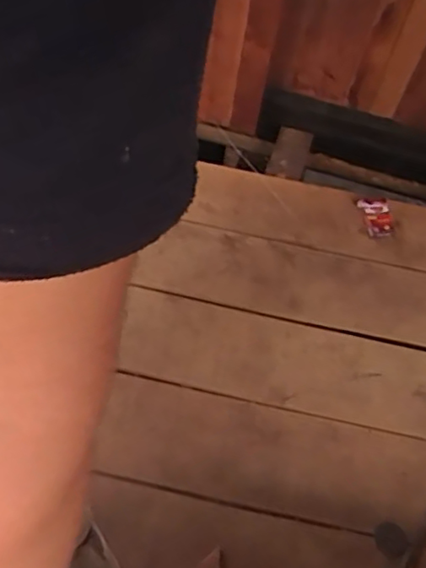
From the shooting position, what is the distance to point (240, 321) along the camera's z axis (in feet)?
4.114

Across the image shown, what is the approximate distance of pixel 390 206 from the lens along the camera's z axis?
4.677 feet

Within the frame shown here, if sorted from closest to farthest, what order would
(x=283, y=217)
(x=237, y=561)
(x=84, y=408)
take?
(x=84, y=408), (x=237, y=561), (x=283, y=217)

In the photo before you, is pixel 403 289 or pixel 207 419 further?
pixel 403 289

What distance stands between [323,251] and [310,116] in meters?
0.386

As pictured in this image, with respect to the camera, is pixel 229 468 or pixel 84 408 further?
pixel 229 468

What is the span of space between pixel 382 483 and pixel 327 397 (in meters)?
0.184

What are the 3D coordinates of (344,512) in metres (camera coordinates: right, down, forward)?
(0.237, 0.411, 1.093)

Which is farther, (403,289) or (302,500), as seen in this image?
(403,289)

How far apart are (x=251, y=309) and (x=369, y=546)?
0.501 metres

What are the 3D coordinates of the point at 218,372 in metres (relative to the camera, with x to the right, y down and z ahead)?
(0.010, 0.172, 1.186)

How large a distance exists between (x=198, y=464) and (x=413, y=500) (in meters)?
0.400

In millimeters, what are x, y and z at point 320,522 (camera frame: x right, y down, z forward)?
(192, 424, 1079)

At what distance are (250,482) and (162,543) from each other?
0.617ft

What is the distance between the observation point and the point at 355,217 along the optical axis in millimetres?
1434

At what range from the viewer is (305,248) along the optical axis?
55.19 inches

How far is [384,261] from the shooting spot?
1357 mm

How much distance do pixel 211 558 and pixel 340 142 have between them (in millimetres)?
1058

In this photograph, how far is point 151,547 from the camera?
1015 millimetres

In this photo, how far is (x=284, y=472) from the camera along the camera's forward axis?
112.4cm

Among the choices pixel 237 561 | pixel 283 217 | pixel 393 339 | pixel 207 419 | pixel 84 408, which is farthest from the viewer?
pixel 283 217

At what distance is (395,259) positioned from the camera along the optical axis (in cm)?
135.6

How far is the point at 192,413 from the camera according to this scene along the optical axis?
1140 mm
